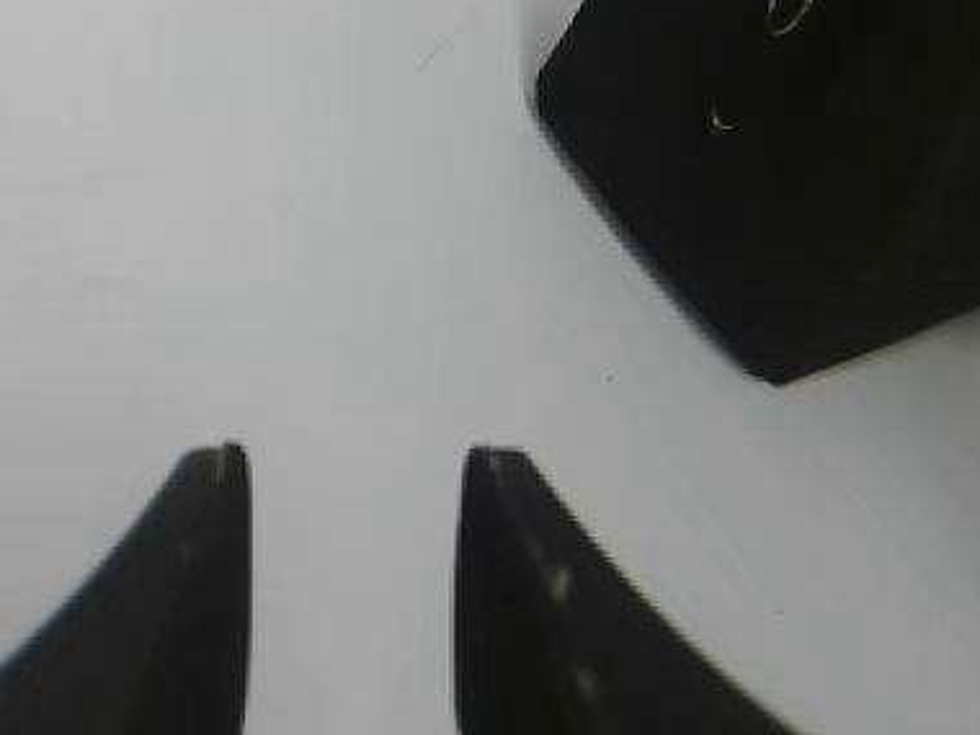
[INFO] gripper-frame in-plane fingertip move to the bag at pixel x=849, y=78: Right: 6 inches, then down: 1 inch
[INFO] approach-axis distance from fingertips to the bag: 11 inches
